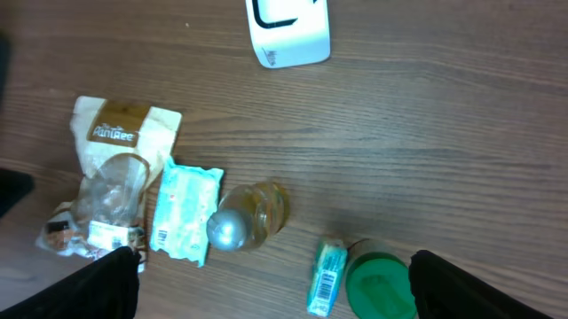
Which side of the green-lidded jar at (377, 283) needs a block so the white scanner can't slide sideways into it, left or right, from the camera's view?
left
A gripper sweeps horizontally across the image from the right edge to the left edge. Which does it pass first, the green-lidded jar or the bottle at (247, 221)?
the green-lidded jar
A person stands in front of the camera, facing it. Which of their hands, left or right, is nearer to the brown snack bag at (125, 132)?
right
